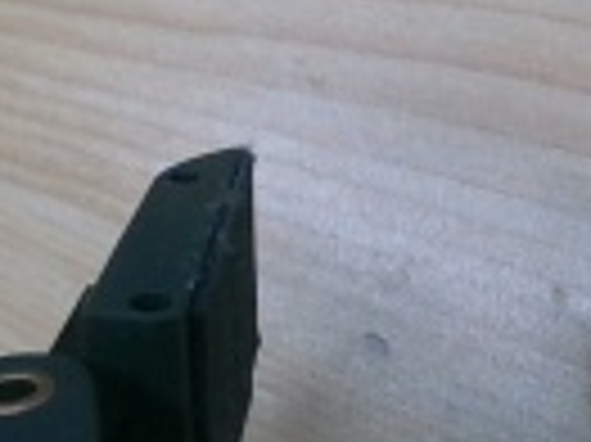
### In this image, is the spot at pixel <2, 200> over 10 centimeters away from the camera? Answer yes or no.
Yes.

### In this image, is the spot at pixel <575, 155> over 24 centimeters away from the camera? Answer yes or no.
No.

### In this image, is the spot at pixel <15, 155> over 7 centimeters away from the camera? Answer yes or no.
Yes.

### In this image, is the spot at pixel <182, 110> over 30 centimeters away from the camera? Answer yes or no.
No.

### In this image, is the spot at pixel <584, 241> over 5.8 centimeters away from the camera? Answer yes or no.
Yes.

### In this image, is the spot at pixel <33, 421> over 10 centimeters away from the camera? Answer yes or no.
No.

